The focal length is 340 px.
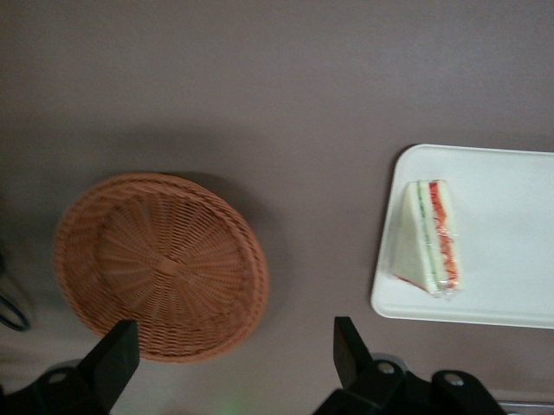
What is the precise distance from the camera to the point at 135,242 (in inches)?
18.92

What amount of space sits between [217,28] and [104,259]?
0.357m

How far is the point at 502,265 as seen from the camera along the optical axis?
1.594 ft

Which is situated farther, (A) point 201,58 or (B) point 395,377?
(A) point 201,58

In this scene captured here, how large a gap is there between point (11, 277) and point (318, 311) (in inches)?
19.12

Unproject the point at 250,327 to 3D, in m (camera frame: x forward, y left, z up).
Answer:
(0.468, 0.040, -0.161)

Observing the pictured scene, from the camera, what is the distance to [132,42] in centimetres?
40.1

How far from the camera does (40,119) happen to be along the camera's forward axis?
1.435ft

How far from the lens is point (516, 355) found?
54.3cm

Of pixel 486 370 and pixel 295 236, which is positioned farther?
pixel 486 370

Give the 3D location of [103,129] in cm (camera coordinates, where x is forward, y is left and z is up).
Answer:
(43.8, 23.1, 10.9)

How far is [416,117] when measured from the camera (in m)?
0.420

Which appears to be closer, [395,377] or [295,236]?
[395,377]

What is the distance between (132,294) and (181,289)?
0.078 metres

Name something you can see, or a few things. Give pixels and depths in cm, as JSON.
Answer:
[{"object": "cream tray", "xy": [510, 243], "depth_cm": 47.3}, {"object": "sandwich", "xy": [428, 235], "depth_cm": 40.8}, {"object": "reddish-brown wicker basket", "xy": [160, 264], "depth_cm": 48.9}]

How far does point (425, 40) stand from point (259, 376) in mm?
560

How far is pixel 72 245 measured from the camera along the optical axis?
17.76 inches

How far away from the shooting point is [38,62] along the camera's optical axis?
41.3cm
